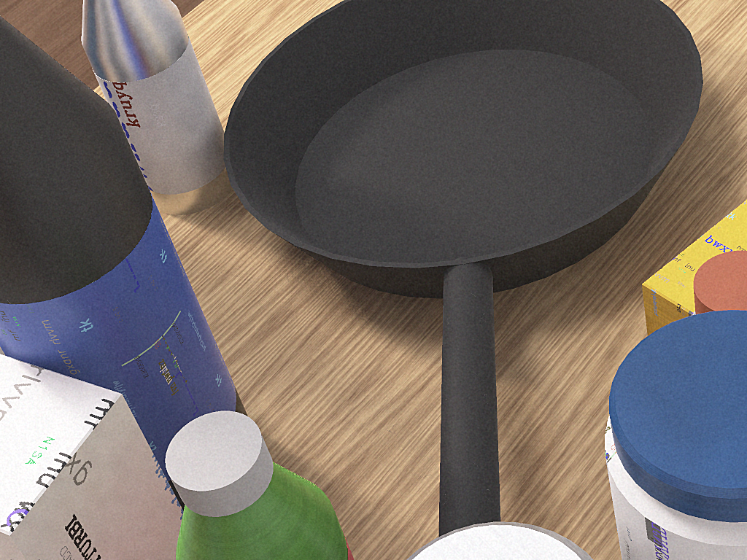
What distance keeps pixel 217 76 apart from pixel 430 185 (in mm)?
185

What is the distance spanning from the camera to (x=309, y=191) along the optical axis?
2.394 feet

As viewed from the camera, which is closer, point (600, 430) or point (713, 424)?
point (713, 424)

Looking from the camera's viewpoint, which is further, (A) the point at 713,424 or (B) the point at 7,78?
(B) the point at 7,78

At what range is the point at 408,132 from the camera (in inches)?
29.39

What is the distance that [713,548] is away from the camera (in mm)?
387

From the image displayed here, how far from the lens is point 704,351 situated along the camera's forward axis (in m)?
0.408

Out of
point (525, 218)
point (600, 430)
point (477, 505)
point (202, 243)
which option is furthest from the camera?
point (202, 243)

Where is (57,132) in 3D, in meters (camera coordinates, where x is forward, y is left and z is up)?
(0.462, 0.105, 0.049)

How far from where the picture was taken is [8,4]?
1.023 m

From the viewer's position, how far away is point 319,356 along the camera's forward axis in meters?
0.650

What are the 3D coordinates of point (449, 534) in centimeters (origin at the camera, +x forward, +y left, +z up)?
(43.2, -2.3, -7.9)

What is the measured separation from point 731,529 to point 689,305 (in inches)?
7.95

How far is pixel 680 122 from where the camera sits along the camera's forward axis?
0.658m

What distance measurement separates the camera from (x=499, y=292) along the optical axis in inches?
25.73

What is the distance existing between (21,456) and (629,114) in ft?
1.237

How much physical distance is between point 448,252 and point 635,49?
156mm
